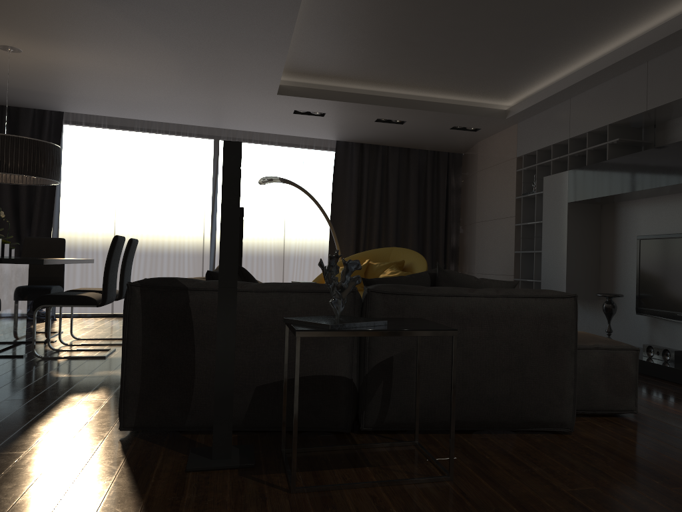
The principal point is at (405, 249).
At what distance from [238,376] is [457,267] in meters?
6.67

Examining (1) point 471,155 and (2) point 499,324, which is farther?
(1) point 471,155

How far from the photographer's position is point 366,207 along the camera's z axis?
338 inches

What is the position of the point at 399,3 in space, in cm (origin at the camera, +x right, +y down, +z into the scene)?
(-4, -179, 424)

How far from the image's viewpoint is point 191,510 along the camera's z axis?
186 cm

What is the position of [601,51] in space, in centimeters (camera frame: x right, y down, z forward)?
(170, -172, 507)

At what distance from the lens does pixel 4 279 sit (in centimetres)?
478

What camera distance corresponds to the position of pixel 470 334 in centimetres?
275

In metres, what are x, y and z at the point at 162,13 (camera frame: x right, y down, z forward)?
(-1.69, -1.65, 4.09)

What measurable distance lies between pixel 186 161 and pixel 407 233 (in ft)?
10.7

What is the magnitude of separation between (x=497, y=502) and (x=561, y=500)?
23cm

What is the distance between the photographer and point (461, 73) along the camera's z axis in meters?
5.77

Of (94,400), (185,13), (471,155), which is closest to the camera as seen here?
(94,400)

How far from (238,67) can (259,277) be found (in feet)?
12.3

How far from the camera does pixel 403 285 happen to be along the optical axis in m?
2.85

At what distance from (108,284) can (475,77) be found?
3.86 meters

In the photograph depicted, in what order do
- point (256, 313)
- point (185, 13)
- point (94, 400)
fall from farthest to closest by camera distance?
point (185, 13)
point (94, 400)
point (256, 313)

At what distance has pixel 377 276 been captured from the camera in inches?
267

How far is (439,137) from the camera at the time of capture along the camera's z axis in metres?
7.79

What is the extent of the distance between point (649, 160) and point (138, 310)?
390 centimetres

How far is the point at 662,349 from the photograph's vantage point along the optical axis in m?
4.55

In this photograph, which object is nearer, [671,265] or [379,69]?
[671,265]

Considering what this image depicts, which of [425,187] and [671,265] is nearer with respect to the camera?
[671,265]
